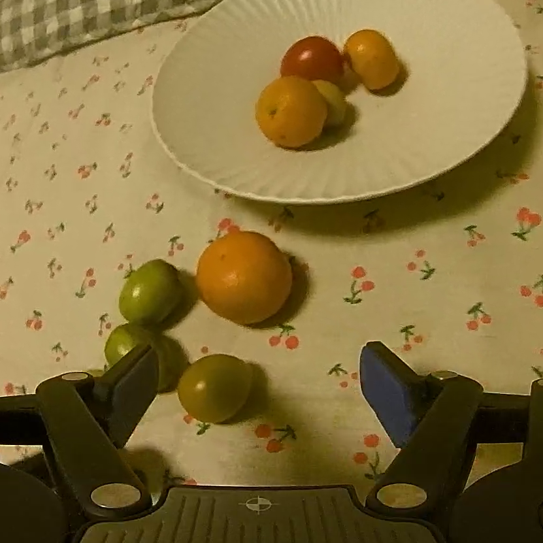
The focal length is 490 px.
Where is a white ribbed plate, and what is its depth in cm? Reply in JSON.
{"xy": [460, 51], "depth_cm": 24.6}
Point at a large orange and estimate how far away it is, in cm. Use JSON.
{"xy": [243, 278], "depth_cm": 20.3}
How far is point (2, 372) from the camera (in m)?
0.25
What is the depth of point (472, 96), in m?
0.22
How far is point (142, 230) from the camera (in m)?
0.27
